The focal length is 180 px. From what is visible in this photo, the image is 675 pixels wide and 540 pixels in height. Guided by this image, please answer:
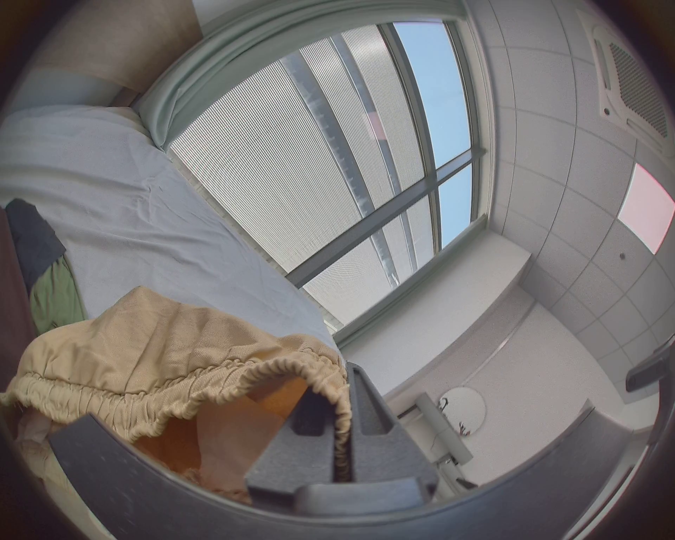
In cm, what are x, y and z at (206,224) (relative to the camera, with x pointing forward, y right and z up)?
(70.2, -58.7, 20.8)

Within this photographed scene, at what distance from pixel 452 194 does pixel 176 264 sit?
2.497m

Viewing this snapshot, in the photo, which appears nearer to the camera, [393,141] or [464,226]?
[393,141]

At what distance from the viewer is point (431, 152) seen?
137.5 centimetres

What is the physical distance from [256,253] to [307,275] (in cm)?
48.1

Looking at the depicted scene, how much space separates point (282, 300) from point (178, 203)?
0.705 metres

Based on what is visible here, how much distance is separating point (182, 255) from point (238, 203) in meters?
0.713

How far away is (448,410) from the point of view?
175.4 cm

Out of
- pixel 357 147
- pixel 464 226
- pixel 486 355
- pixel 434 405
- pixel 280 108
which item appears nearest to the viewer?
pixel 280 108

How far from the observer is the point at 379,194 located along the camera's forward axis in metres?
1.500

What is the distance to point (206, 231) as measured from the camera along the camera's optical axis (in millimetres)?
668

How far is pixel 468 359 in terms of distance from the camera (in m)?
2.012

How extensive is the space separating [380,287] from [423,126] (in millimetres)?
1665

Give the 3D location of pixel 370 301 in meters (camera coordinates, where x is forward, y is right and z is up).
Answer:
(2.141, 0.403, -0.374)

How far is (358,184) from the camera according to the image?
4.446 feet

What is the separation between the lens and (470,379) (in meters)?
1.858

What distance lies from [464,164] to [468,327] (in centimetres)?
178.2

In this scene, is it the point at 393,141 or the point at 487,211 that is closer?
the point at 393,141

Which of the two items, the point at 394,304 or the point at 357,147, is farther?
the point at 394,304

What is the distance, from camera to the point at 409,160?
56.19 inches

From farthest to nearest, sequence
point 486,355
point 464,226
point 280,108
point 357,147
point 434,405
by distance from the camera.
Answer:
point 464,226 → point 486,355 → point 434,405 → point 357,147 → point 280,108

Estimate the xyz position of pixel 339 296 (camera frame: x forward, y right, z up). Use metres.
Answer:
(1.842, 0.021, -0.265)

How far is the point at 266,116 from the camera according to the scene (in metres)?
0.796
